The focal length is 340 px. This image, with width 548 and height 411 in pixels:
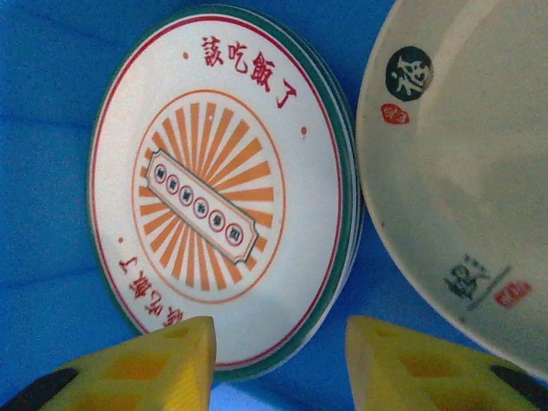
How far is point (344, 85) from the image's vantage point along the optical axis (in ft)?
0.48

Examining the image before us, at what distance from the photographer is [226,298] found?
17.2 centimetres

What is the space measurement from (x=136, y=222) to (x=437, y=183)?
171mm

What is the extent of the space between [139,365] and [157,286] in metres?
0.13

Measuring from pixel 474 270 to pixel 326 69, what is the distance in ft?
0.29

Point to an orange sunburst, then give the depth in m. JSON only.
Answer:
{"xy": [223, 188], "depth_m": 0.170}

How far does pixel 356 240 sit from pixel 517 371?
0.229ft

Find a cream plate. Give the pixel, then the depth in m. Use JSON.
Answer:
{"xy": [462, 171], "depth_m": 0.112}

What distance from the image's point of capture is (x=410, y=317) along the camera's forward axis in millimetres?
138

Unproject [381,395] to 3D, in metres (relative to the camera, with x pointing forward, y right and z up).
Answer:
(0.065, 0.021, -0.036)

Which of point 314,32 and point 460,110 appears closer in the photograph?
point 460,110

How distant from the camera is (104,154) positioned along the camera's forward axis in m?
0.21

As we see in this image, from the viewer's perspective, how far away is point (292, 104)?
13.9 centimetres

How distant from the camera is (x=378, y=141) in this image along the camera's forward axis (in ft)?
0.38

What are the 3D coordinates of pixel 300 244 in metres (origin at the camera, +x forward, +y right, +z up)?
(0.143, 0.011, -0.015)

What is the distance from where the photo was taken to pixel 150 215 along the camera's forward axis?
203 mm

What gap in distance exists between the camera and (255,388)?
0.18m

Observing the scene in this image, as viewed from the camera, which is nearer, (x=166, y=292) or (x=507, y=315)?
(x=507, y=315)

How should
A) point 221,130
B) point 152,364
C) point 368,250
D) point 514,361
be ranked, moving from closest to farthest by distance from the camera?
point 152,364
point 514,361
point 368,250
point 221,130
